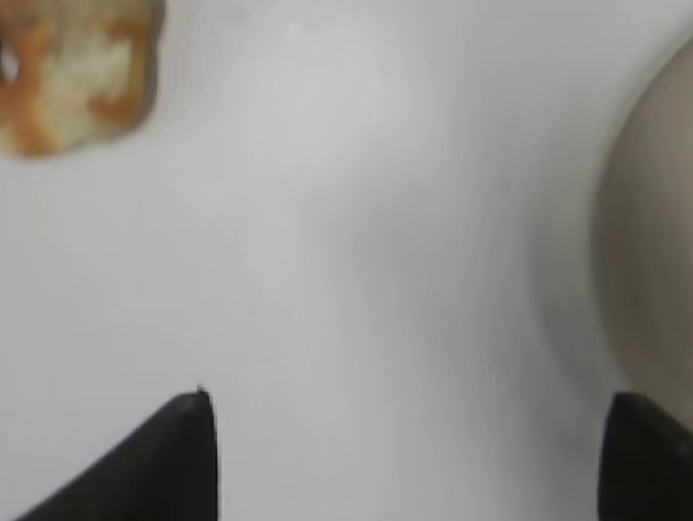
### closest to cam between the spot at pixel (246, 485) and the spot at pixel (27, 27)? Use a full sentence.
Of the spot at pixel (246, 485) and the spot at pixel (27, 27), the shallower in depth is the spot at pixel (27, 27).

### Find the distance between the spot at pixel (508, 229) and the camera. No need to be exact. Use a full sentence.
The camera sees the spot at pixel (508, 229) at a depth of 32cm.

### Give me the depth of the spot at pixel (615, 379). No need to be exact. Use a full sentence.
In camera coordinates, the spot at pixel (615, 379) has a depth of 32cm.

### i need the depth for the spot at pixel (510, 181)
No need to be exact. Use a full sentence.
The spot at pixel (510, 181) sits 31cm from the camera.

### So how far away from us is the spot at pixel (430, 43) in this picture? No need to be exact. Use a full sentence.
The scene depth at the spot at pixel (430, 43) is 31cm.

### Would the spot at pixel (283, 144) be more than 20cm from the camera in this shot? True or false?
True

